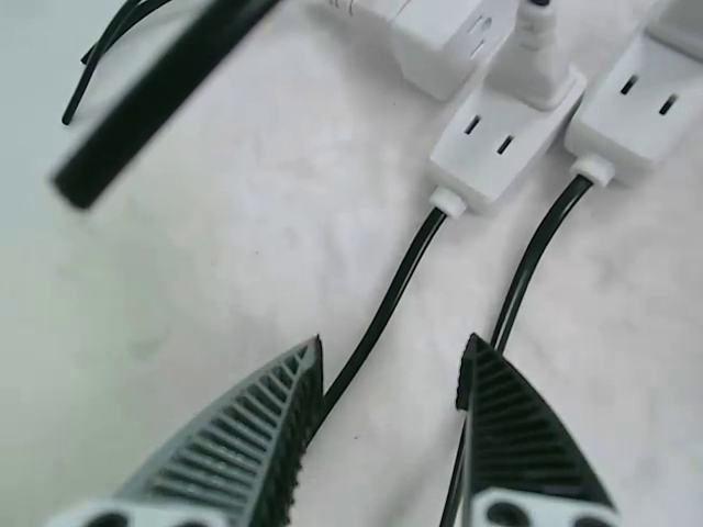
What's the depth to the black lead seen at [378, 318]? Roughly is fine.
15 centimetres.
What's the length of the vector from the white socket seen at [501, 137] to the black lead seen at [378, 318]? Roughly is fine.
6 centimetres.
Let me check the distance from the spot at pixel [566, 104] to the spot at pixel [426, 388]. Roughly is fine.
9 centimetres.
what is distance between the spot at pixel [357, 86] and the spot at pixel [588, 495]
Roughly is fine.
13 centimetres.
Estimate the distance from the camera to the white socket seen at [501, 137]. Roughly is fine.
14 centimetres.
What is the depth value of the spot at pixel [566, 104]? Roughly is fine.
13 centimetres.
The spot at pixel [588, 495] or the spot at pixel [660, 224]: which one is nearer the camera?
The spot at pixel [588, 495].
